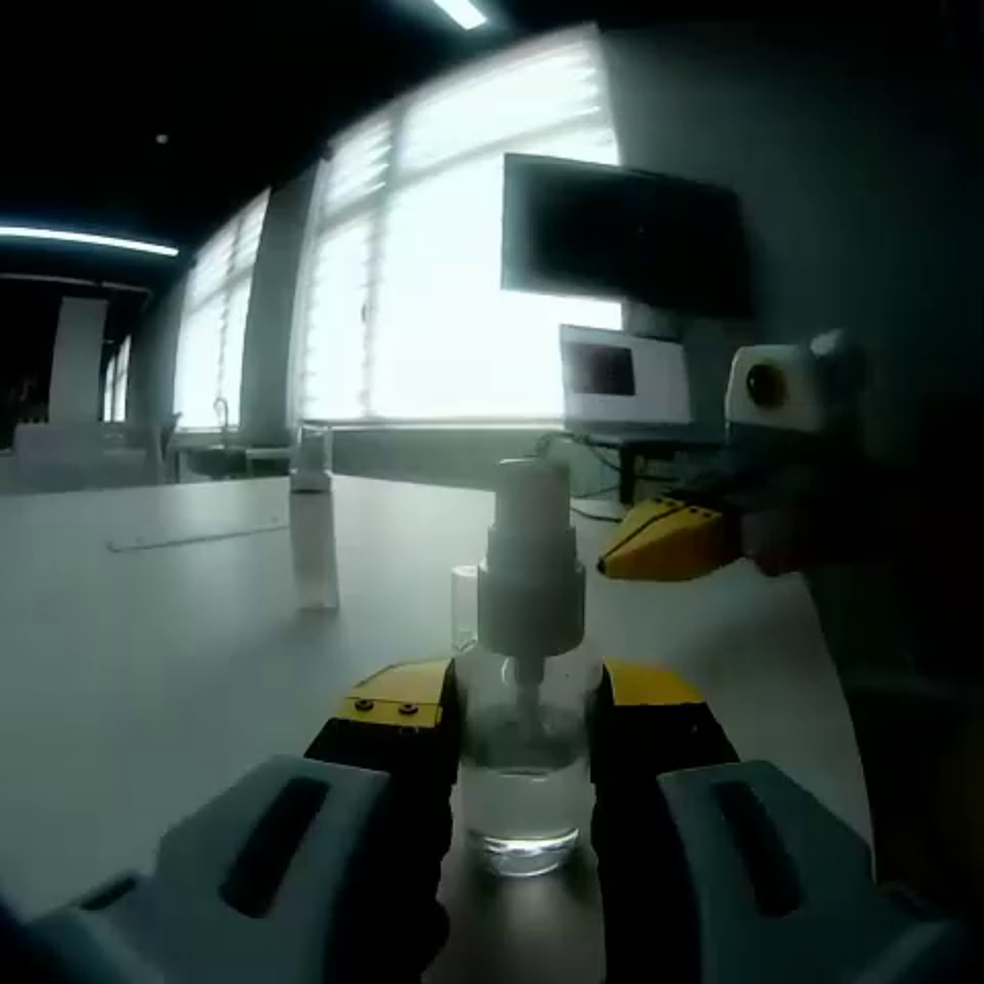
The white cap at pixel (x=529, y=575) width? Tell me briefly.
Probably around 1.8 cm.

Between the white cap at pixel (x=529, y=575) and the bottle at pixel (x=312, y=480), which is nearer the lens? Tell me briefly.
The white cap, by the look of it.

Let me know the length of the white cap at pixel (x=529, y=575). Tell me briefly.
close to 3.9 cm

